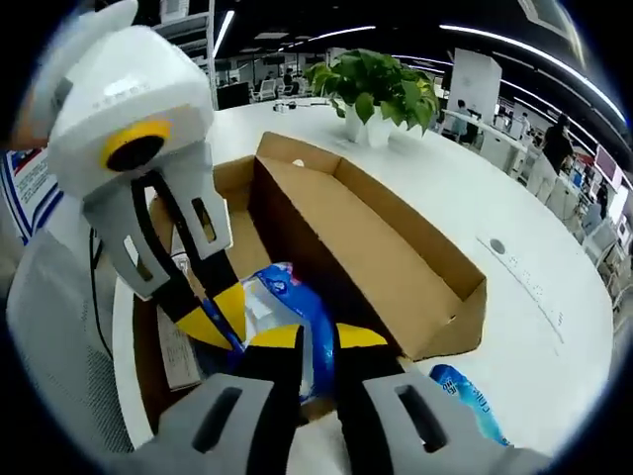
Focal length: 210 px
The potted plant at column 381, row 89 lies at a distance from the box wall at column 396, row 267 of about 45.5 centimeters.
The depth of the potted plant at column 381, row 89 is 40.3 centimeters.
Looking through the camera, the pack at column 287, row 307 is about 14.7 centimeters away.
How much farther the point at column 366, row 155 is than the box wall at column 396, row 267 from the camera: 32.7 centimeters.
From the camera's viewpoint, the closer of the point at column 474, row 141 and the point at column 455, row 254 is the point at column 455, row 254.
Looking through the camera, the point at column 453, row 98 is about 350.9 centimeters away.
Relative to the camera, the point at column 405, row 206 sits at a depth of 25.7 centimeters.
